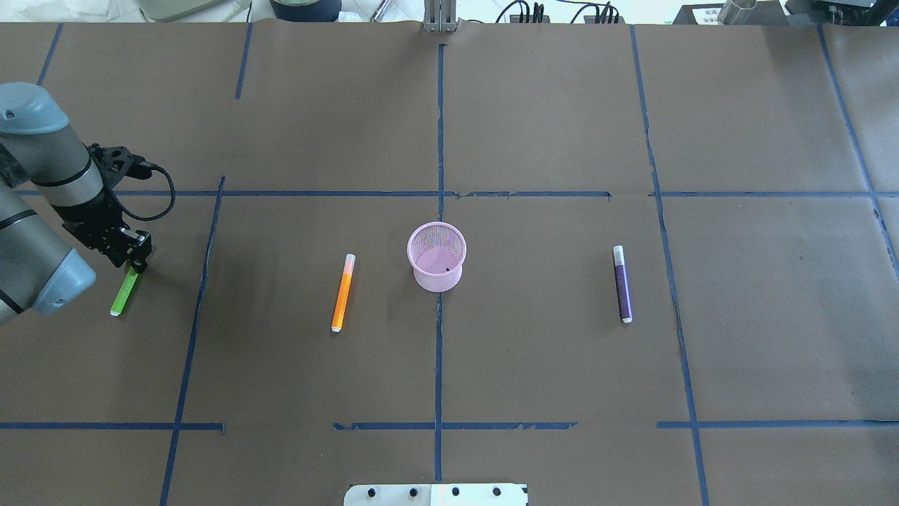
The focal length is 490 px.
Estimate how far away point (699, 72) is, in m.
0.99
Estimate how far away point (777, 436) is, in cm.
75.8
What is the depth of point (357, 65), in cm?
99.6
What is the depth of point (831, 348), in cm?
80.3
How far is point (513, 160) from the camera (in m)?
0.93
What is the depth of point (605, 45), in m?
1.02
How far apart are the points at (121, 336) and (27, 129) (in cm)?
36.2
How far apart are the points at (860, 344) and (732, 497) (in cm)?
34.2
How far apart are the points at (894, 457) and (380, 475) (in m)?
0.78
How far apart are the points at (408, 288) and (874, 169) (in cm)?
90.3
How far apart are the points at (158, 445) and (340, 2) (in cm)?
100.1
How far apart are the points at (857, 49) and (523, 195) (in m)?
0.80
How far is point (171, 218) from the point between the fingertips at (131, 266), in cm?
10.2
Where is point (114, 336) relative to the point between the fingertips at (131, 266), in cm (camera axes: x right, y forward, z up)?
-0.2, -3.9, -11.3
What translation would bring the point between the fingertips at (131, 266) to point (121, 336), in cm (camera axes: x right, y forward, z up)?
0.8, -3.8, -11.4
